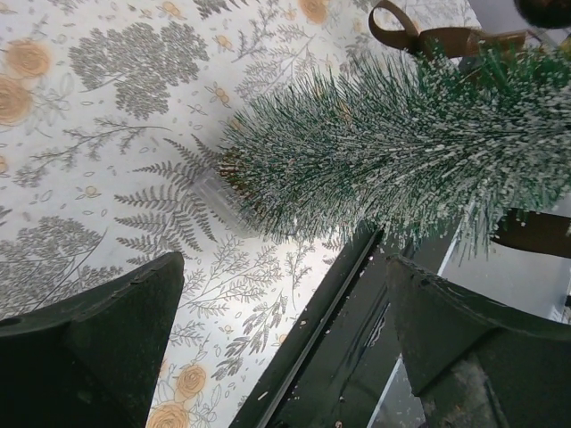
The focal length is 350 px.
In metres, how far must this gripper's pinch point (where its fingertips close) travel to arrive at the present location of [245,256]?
0.220

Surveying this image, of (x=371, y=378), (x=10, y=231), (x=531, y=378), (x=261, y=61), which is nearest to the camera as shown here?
(x=531, y=378)

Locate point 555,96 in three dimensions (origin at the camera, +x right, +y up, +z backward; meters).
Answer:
(0.104, 0.047, -0.133)

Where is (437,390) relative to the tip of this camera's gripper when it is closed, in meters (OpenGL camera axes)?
(0.045, -0.030, 0.051)

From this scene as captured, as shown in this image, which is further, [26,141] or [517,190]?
[26,141]

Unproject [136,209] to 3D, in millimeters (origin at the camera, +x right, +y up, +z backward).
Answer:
(-136, 7, -312)

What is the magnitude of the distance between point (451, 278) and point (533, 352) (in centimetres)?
53.6

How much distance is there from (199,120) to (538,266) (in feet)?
2.368

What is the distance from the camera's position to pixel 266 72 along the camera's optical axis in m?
0.403

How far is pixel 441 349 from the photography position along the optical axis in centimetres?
9.6

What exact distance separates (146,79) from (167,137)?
0.058m

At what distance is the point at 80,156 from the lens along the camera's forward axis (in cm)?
29.4

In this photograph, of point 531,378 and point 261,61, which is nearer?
point 531,378

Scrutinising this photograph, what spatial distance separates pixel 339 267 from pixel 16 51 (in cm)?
37.8

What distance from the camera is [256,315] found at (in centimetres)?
36.4

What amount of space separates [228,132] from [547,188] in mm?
289

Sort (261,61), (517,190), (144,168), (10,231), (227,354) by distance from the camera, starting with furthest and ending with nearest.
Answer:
(261,61) → (227,354) → (144,168) → (10,231) → (517,190)

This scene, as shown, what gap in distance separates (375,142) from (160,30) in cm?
27.0

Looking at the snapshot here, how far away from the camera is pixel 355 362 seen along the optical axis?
1.390 ft

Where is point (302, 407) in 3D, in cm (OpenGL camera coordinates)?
(1.8, -20.8, -37.9)

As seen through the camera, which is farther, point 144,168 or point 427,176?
point 144,168

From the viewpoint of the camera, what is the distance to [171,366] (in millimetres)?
314

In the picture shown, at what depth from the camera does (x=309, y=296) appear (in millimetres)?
402

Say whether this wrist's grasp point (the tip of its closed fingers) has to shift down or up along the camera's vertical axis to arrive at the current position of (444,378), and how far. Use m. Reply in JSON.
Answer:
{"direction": "down", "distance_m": 0.025}

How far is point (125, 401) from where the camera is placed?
98mm

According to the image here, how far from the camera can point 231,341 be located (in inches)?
13.64

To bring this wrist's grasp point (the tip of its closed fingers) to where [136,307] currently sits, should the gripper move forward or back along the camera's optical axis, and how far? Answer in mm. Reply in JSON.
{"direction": "back", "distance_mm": 45}
